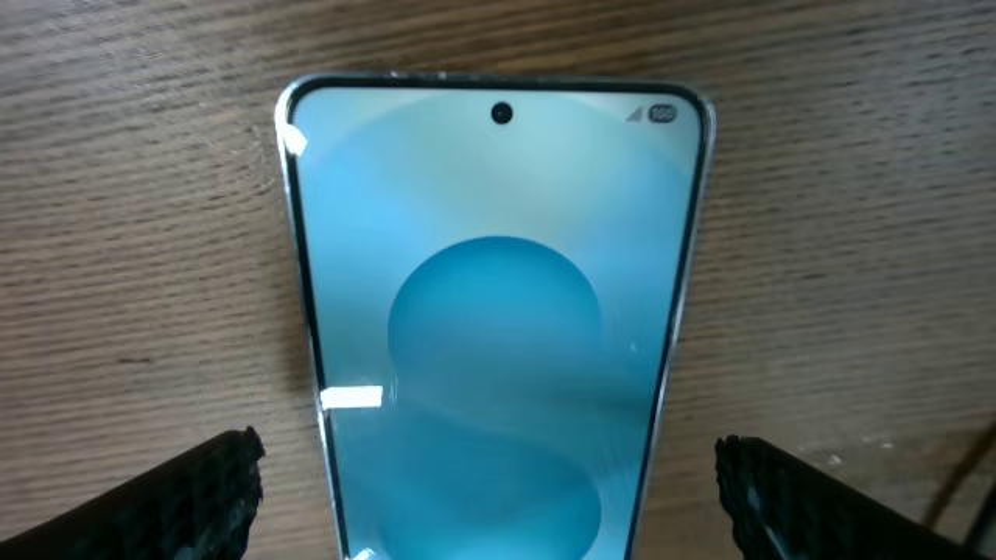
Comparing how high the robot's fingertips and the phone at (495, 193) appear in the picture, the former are lower.
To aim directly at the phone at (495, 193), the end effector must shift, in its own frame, up.
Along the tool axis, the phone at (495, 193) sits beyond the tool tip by 1.4 cm.
